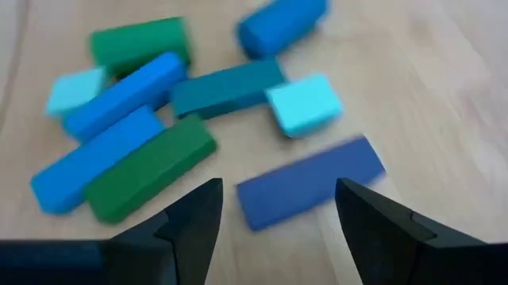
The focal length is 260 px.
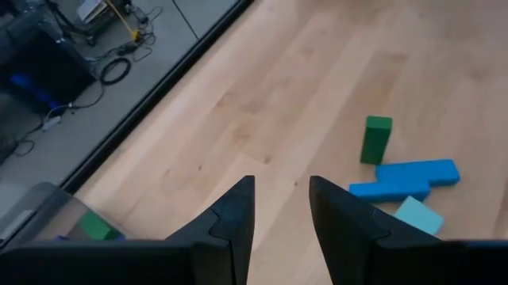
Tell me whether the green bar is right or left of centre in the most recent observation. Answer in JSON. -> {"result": "right"}
